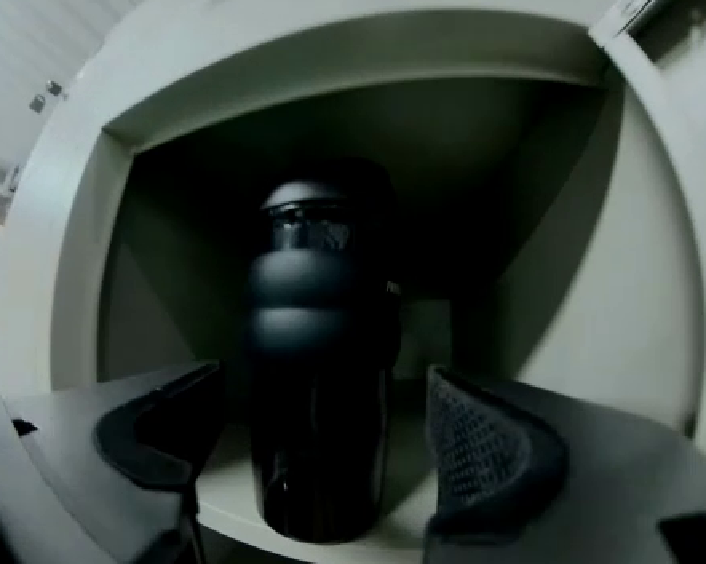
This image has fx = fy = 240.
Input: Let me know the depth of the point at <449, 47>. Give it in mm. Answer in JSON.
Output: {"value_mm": 64}
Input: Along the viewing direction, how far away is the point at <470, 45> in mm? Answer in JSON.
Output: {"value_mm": 63}
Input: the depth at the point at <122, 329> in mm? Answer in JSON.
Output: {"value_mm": 106}
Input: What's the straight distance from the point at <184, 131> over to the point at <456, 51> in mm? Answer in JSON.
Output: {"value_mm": 132}
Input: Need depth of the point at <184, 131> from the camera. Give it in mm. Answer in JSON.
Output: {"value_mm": 91}
